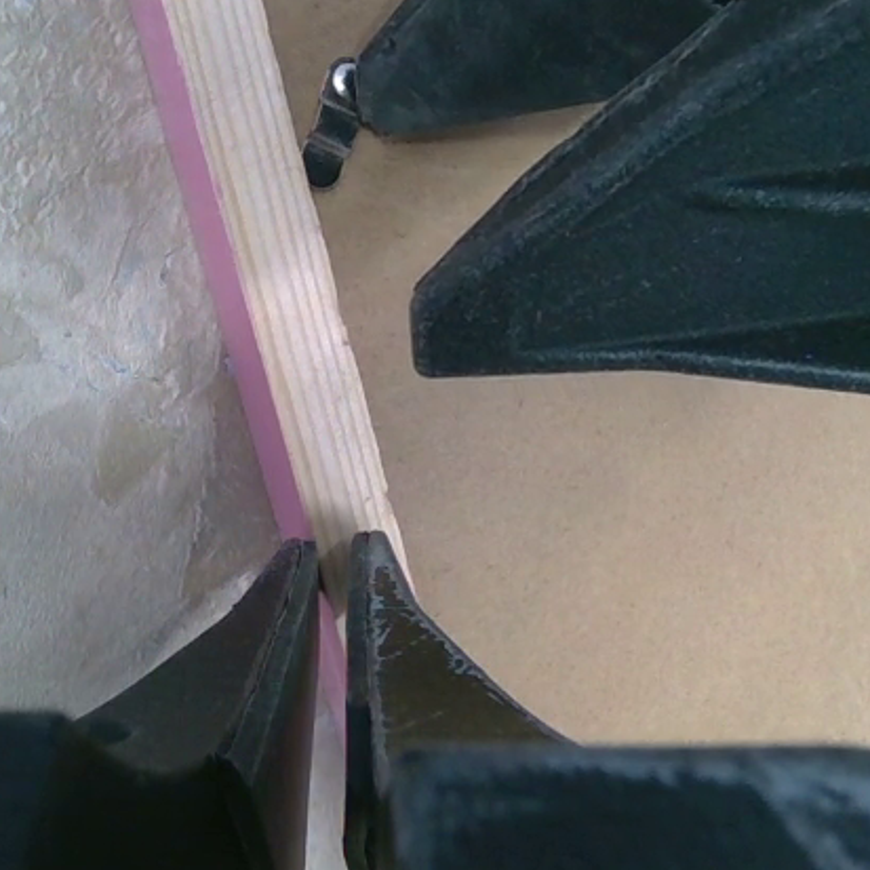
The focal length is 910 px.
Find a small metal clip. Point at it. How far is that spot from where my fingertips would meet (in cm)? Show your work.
Where the fingertips would meet: pixel (338, 556), depth ~ 14.8 cm
Small metal clip: pixel (338, 110), depth ~ 15.4 cm
Ahead = object depth - fingertip depth = 15.4 - 14.8 = 0.6 cm
Right of the fingertips ~ -0.1 cm
Down from the fingertips ~ -7.5 cm
Distance = sqrt(ahead**2 + right**2 + down**2) = sqrt(0.6**2 + (-0.1)**2 + (-7.5)**2) = 7.5 cm
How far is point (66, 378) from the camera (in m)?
0.147
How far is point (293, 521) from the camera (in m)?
0.158
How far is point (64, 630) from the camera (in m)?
0.151
